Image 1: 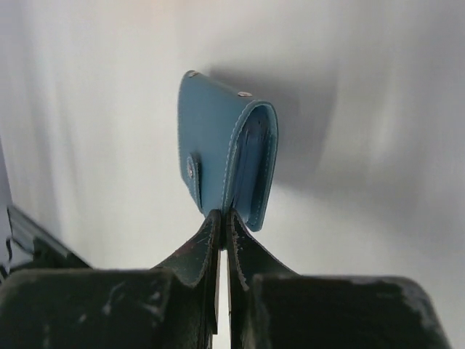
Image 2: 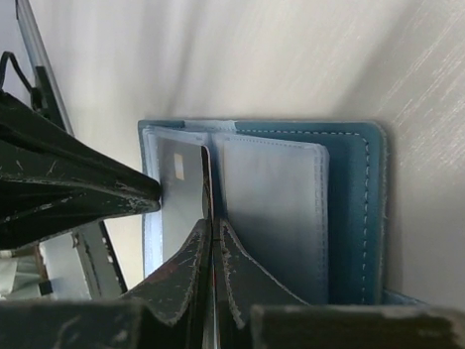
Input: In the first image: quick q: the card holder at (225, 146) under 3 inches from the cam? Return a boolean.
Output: False
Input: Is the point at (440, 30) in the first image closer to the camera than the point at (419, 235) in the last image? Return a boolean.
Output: False
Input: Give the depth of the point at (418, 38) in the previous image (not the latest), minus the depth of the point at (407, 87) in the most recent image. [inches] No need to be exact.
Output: 2 inches.
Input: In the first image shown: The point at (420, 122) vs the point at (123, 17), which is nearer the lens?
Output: The point at (420, 122).
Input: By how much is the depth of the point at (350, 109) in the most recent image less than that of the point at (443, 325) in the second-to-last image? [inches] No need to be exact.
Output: 2 inches.
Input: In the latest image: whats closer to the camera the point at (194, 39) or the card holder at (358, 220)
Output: The card holder at (358, 220).
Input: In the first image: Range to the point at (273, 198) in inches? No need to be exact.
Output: 8 inches.
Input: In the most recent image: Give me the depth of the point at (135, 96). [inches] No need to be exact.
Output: 9 inches.
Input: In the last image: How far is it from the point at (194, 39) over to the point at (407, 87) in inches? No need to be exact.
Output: 4 inches.
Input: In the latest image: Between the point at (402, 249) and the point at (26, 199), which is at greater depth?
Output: The point at (26, 199).
